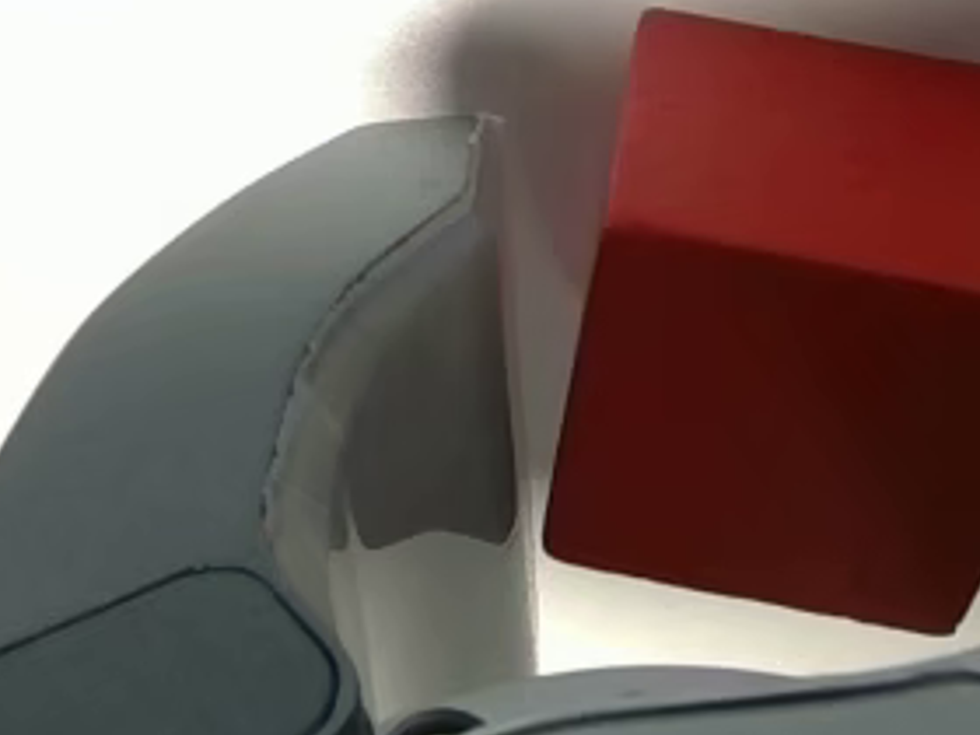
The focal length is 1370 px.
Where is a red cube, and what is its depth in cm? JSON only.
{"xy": [841, 323], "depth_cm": 10.6}
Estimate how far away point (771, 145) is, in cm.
11.6
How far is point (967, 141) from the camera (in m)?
0.119
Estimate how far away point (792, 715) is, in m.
0.060
